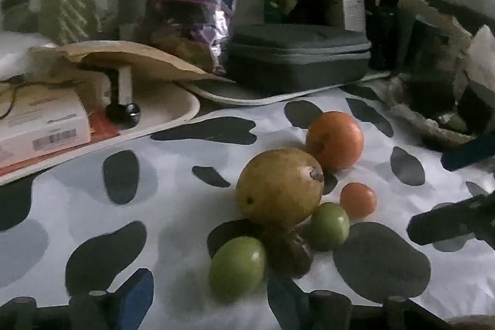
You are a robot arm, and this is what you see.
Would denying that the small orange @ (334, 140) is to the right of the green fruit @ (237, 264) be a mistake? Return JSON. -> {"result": "yes"}
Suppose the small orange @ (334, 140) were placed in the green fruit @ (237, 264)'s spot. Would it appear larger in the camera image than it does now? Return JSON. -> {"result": "yes"}
